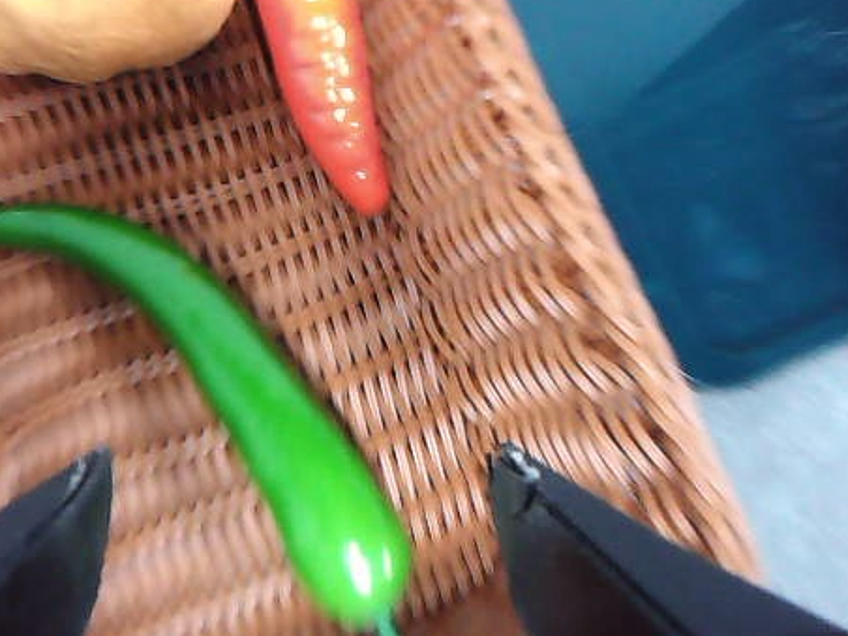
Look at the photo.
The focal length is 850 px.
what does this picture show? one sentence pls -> Two dark gripper fingers are positioned around a green pepper in a woven basket, with a red pepper-like item and a tan object partly visible at the top.
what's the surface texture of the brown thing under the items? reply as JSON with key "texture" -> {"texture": "woven"}
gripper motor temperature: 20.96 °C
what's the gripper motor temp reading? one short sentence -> The gripper motor temperature reads 20.96 °C.
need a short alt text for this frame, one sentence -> A gripper reaches over a green chili pepper lying in a brown wicker basket.
Looking at the image, how far left or right of the fingertips is the wicker basket at (499, 321)? Give it in cm. Roughly is fine. -> right 5 cm
